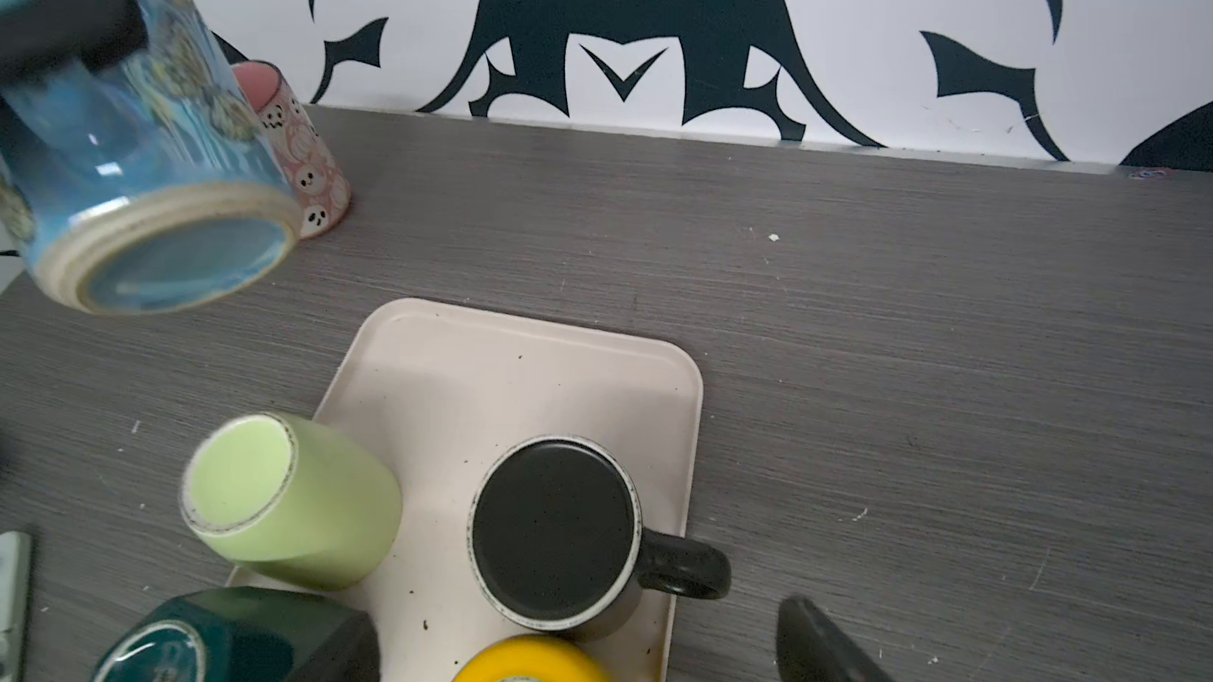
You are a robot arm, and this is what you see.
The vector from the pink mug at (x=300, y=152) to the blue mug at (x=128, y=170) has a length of 30.6 centimetres.
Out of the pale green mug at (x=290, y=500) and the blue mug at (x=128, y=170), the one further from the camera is the pale green mug.
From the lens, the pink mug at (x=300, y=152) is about 41.6 centimetres away.
